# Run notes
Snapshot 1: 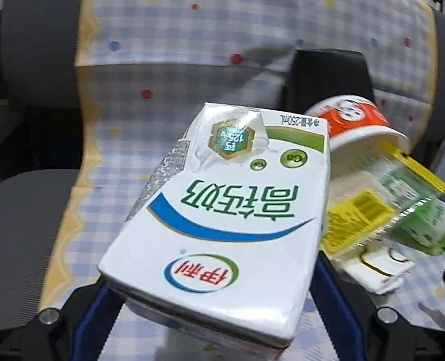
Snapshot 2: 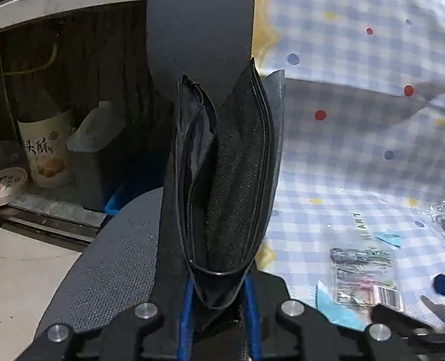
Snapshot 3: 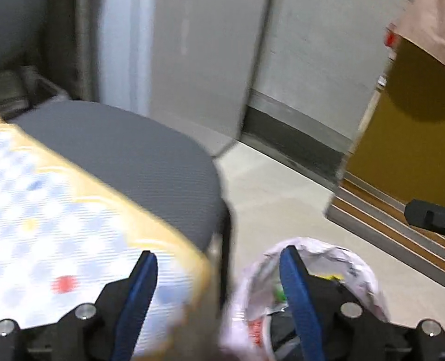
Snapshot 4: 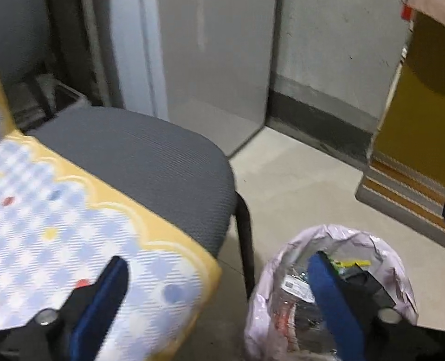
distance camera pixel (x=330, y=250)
Estimated at 48.6cm.
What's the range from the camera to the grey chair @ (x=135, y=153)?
Roughly 30.4cm.
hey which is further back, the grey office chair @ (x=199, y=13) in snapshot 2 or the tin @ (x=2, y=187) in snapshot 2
That would be the tin.
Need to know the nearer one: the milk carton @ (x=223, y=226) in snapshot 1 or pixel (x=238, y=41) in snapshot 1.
the milk carton @ (x=223, y=226) in snapshot 1
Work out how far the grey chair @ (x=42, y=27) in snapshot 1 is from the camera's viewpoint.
Estimated at 28.8cm.
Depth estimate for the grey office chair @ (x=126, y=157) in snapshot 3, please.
Somewhere near 28.0cm.
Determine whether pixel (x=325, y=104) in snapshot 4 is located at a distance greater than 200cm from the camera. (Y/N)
N
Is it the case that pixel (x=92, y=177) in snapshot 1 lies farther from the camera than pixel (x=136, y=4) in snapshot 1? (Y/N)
Y
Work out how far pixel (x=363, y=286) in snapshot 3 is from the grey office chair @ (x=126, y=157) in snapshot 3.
About 43.0cm apart.
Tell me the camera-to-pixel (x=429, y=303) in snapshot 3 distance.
It's roughly 69.0cm from the lens.
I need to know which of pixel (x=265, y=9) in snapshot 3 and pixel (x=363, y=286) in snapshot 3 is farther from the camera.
pixel (x=265, y=9) in snapshot 3
